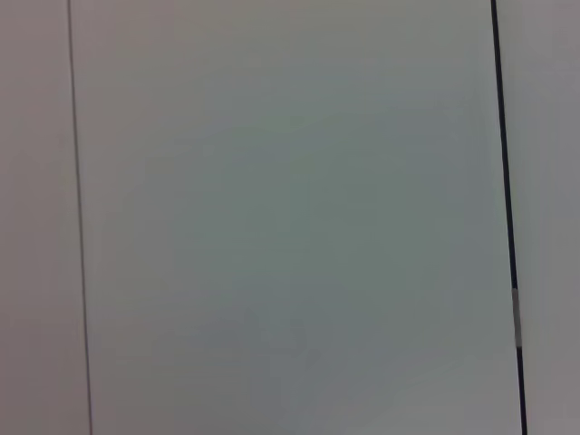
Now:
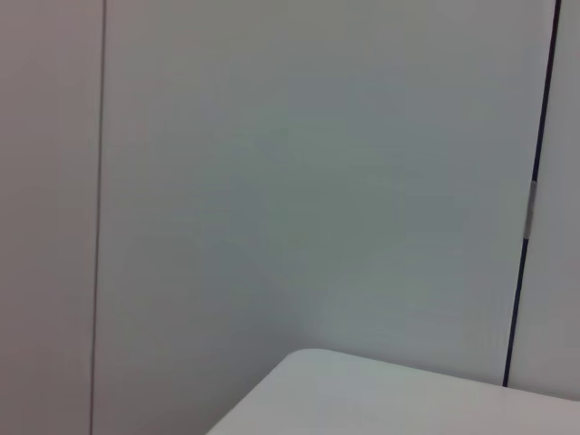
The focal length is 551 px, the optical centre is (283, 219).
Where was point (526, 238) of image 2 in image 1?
[519, 347]
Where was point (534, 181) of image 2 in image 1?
[515, 289]
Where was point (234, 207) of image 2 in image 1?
[222, 346]
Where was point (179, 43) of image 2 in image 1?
[152, 192]
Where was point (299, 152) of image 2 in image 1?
[280, 284]
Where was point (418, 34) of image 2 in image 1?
[375, 161]
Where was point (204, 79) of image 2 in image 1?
[178, 223]
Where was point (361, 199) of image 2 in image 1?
[347, 324]
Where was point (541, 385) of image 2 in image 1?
out of view
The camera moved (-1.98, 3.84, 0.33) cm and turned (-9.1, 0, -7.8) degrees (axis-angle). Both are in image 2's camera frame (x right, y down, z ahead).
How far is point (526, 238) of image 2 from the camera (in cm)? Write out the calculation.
Same point in image 1: (519, 347)
Lens distortion: small
Corrected for the turn = (519, 347) rotated by (9.1, 0, 7.8) degrees = (499, 287)
Shift in y = 287 − 238 = 49 px
Pixels from centre = 287 − 219 = 68 px
Depth = (focal length × move down − pixels from centre × move ahead) / shift = (551 × 3.84 − 68 × 0.33) / 49 = (2115.84 − 22.44) / 49 = 2093.4 / 49 = 42.7 cm
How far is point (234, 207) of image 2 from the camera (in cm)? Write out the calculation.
Same point in image 1: (222, 346)
Lens distortion: small
Corrected for the turn = (222, 346) rotated by (9.1, 0, 7.8) degrees = (213, 247)
Shift in y = 247 − 207 = 40 px
Pixels from centre = 247 − 219 = 28 px
Depth = (focal length × move down − pixels from centre × move ahead) / shift = (551 × 3.84 − 28 × 0.33) / 40 = (2115.84 − 9.24) / 40 = 2106.6 / 40 = 52.7 cm
